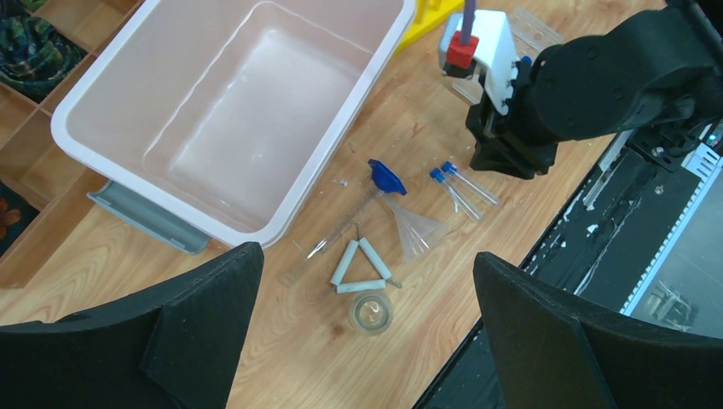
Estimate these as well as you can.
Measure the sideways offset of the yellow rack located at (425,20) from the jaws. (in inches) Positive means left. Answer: -2.8
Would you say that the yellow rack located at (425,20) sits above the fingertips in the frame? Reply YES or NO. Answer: YES
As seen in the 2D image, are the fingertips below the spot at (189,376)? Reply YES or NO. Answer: NO
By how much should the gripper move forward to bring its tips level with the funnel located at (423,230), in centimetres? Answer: 18.3
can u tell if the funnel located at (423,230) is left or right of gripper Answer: right
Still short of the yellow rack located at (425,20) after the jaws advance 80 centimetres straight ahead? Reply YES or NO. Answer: NO
